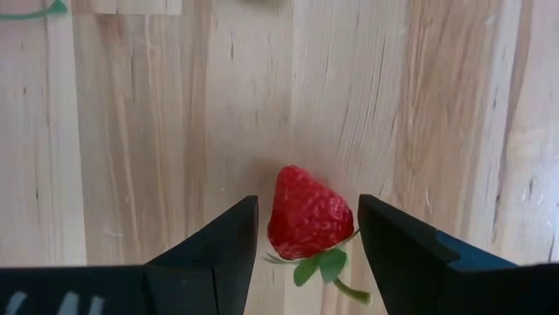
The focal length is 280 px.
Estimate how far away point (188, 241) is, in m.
0.069
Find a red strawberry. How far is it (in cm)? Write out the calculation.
Location: (311, 221)
Edges: (273, 209), (352, 223)
Size in pixels = √((352 - 273)² + (223 - 209)²) = 80 px
Real size ≈ 2.7 cm
Depth = focal length × real size / size in pixels = 280 × 2.7 / 80 = 9.4 cm
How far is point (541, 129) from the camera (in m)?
0.114
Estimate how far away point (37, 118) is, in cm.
11.6
